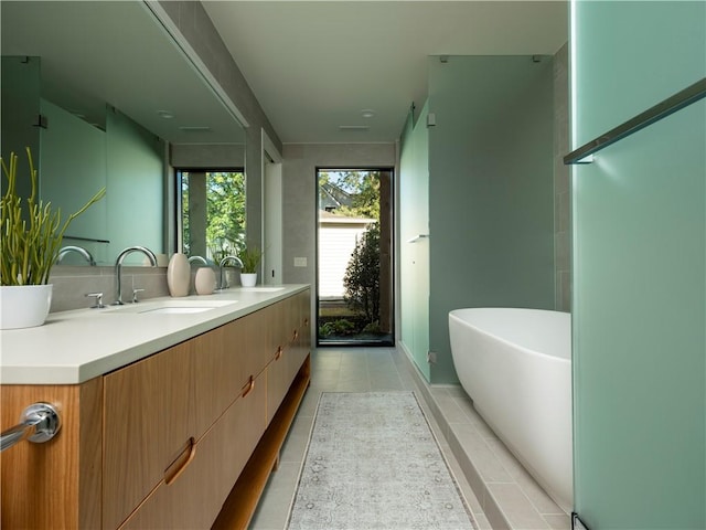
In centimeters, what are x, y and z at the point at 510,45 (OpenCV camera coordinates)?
(108, -151, 252)

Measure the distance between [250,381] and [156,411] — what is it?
2.18 ft

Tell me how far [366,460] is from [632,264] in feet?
4.91

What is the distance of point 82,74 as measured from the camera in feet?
4.13

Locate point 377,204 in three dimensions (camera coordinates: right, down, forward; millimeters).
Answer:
(306, -741, 4512)

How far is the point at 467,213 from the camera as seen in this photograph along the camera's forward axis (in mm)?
2670

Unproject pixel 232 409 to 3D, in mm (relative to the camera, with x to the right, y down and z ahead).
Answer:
(-361, 430, 1093)

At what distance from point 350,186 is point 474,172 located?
6.89ft

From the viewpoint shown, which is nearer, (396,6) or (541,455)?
(541,455)

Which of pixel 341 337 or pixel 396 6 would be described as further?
pixel 341 337

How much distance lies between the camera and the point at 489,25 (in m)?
2.30

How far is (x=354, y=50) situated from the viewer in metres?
2.55

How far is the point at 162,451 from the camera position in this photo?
26.9 inches

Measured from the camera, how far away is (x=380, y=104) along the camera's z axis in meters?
3.40

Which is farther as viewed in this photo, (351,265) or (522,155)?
(351,265)

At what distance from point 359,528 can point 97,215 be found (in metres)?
1.48

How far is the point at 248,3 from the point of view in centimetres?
209

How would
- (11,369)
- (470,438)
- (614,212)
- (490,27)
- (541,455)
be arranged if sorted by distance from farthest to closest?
1. (490,27)
2. (470,438)
3. (541,455)
4. (614,212)
5. (11,369)

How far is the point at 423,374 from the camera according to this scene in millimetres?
2898

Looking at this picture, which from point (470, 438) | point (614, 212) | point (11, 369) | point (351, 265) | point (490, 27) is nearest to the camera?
point (11, 369)

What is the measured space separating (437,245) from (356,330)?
7.12ft

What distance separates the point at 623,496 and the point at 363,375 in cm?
257

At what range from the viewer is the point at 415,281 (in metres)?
3.25
